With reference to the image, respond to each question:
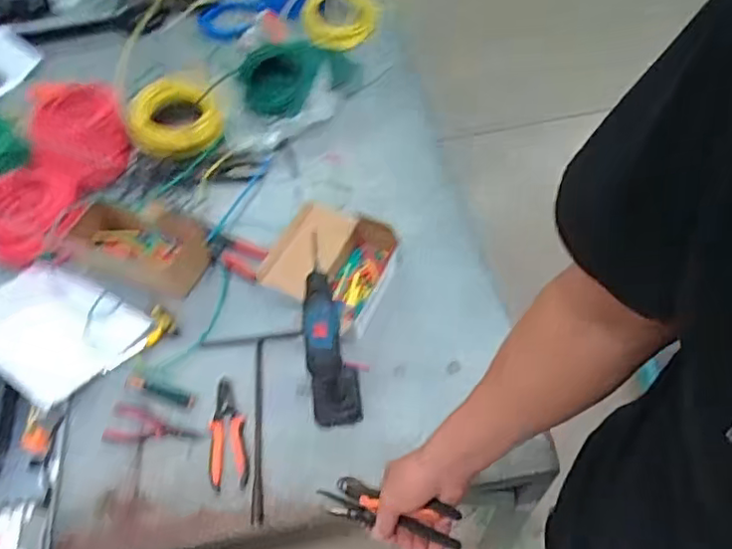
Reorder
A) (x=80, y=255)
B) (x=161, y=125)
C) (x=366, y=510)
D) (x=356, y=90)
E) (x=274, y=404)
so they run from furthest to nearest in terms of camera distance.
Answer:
(x=356, y=90), (x=161, y=125), (x=80, y=255), (x=274, y=404), (x=366, y=510)

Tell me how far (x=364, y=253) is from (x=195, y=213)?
0.37 m

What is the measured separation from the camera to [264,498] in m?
0.86

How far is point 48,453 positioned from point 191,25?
3.625 feet

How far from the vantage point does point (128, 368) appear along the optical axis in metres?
0.96

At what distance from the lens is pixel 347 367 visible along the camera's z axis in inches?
35.97

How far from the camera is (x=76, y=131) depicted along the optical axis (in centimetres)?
122.8

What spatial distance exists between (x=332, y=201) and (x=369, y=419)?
42.1 cm

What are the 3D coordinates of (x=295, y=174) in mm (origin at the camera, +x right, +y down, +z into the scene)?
(-137, -196, 1196)

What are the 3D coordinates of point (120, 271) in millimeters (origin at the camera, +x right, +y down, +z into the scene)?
(-422, -6, 1050)

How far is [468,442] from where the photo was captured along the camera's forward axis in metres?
0.56

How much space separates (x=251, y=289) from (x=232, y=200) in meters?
0.23

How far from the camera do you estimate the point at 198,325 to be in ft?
3.33

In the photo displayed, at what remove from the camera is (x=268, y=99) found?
128.8cm

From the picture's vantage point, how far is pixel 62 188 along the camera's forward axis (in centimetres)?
118.2

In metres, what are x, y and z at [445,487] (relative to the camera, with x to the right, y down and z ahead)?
(0.080, 0.215, 0.614)

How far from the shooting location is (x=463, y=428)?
1.846 ft

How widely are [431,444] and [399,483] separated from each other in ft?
0.20

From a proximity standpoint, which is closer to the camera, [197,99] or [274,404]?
[274,404]

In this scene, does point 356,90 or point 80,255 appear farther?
point 356,90

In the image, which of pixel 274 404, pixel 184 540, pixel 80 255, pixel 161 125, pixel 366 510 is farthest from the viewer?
pixel 161 125

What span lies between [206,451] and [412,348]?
0.34m

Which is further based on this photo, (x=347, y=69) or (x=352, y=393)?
(x=347, y=69)
